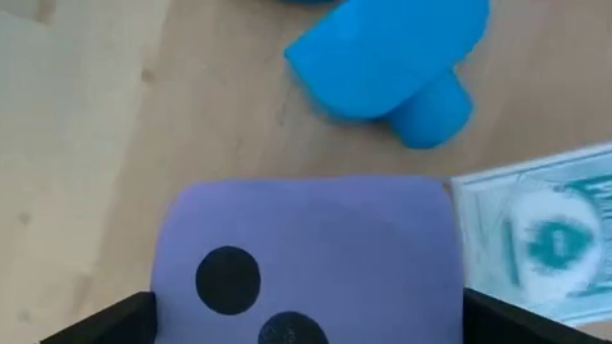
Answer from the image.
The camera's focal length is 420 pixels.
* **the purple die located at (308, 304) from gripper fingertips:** 0.010 m
